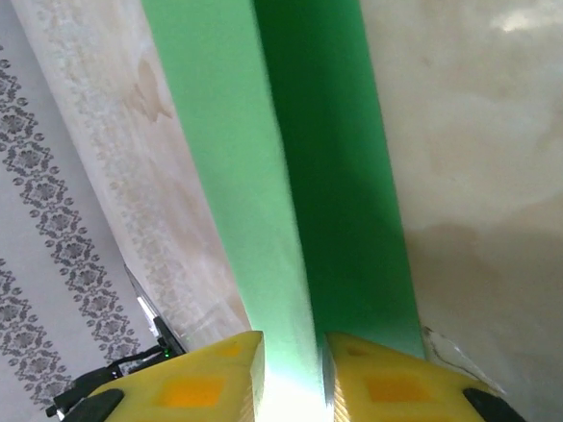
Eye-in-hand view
Input: Relative to the surface at (535, 372), how far back does the surface at (196, 265) sit? (Unit: mm) Answer in JSON.
Output: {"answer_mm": 174}
Input: Camera distance of the surface at (335, 202)? (Unit: mm) Answer in JSON.
Output: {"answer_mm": 87}
Input: Compare the depth of the surface at (509, 395) and the surface at (122, 62); which is closer to the camera? Answer in JSON.
Output: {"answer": "surface at (509, 395)"}
Input: Farther one, the surface at (373, 29) or the surface at (263, 68)? Answer in JSON.
Output: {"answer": "surface at (263, 68)"}
